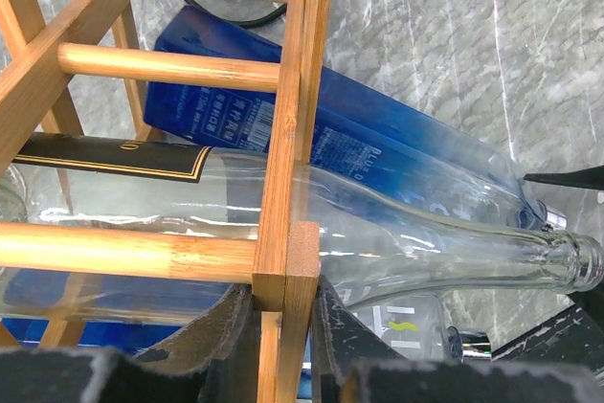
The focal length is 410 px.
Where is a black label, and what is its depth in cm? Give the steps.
Location: (157, 160)
Opposite edges: (23, 146), (203, 164)
Apparent span = √((203 − 23)² + (164 − 146)²) = 181 px
Physical span ≈ 7.1 cm
Distance = focal length × physical span ÷ apparent span = 410 × 7.1 ÷ 181 = 16.1 cm
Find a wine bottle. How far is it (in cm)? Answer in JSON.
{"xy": [396, 251], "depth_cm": 19.2}
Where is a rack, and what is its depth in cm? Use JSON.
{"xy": [25, 100], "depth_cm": 16.1}
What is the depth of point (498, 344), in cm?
36.6
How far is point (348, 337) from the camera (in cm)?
8.7
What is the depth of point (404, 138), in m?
0.278
